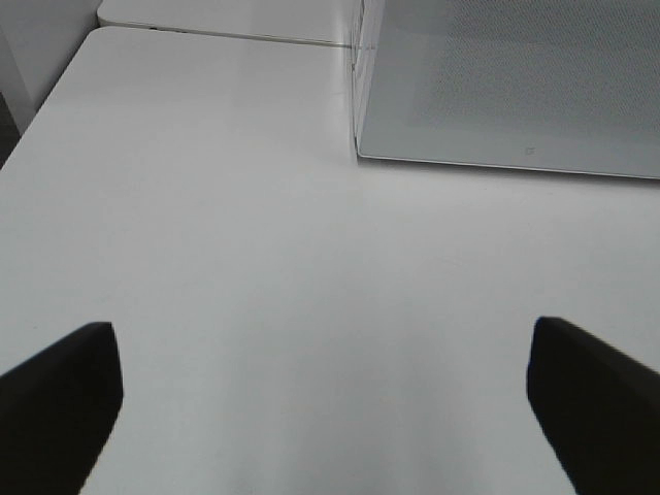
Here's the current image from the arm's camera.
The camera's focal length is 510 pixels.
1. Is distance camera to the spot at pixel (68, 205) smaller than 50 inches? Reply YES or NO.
YES
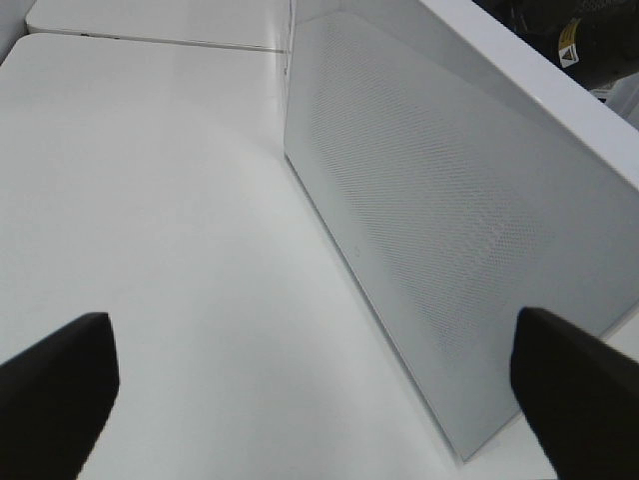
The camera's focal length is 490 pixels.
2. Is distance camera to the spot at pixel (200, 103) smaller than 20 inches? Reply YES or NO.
NO
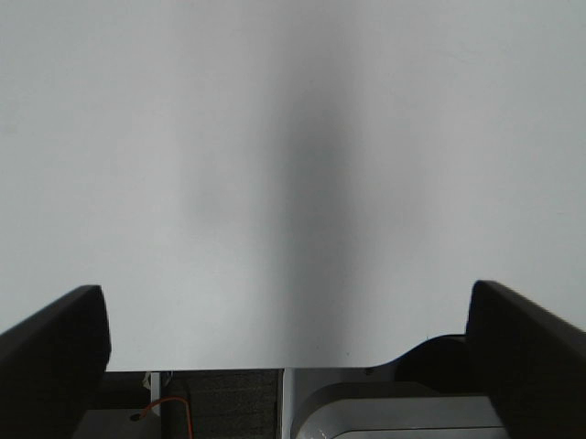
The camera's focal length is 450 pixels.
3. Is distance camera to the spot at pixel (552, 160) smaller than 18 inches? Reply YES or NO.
YES
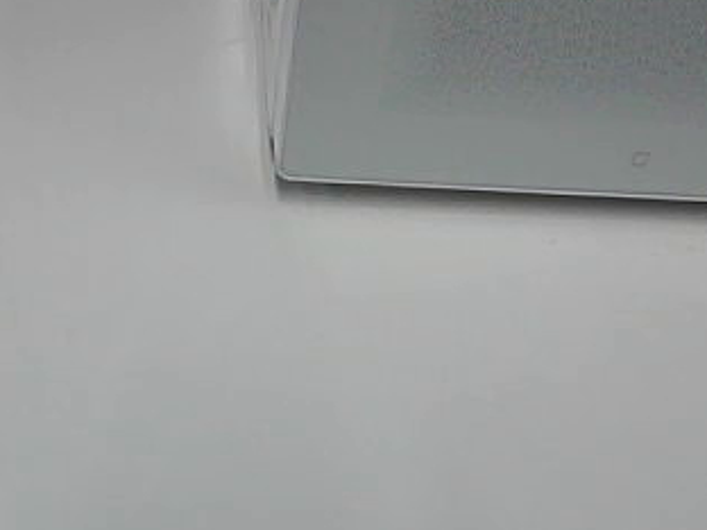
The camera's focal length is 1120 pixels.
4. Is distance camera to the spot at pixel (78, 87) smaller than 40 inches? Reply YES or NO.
YES
